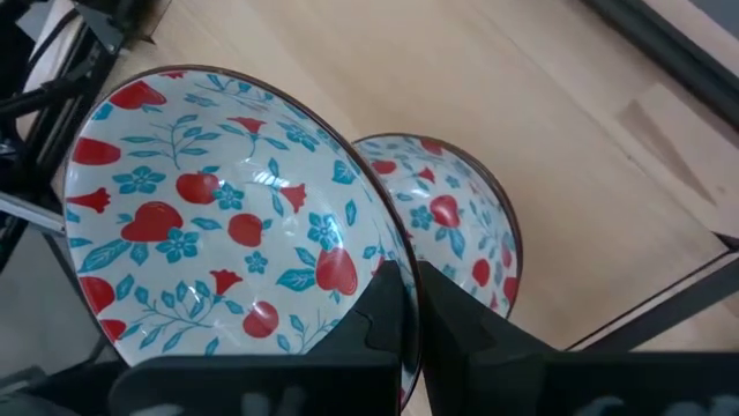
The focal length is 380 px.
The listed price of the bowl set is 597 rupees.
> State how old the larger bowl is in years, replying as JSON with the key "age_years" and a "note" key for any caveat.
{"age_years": null, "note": "The bowl's age can't be told from the photo."}
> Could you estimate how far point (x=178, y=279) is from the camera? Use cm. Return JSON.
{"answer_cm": 15}
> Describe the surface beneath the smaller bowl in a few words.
A light wood-look tabletop
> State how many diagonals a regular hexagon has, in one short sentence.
A regular hexagon has nine diagonals.
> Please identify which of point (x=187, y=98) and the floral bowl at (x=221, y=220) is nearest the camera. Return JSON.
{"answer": "point (x=187, y=98)"}
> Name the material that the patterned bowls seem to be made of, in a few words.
Glazed ceramic, it seems
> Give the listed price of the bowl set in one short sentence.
The listed price of the bowl set is 597 rupees.
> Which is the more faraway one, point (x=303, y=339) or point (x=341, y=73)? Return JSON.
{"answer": "point (x=341, y=73)"}
